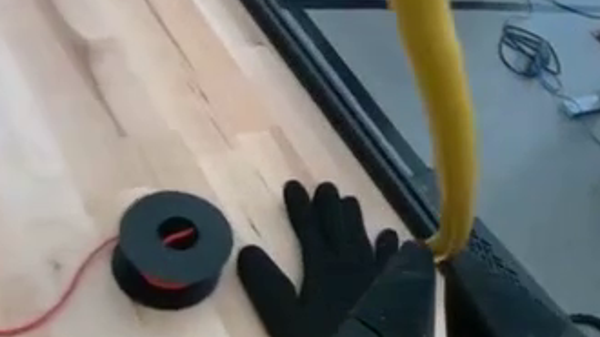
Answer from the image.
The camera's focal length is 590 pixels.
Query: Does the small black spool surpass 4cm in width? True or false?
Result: True
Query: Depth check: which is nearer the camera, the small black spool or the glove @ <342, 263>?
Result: It's the small black spool.
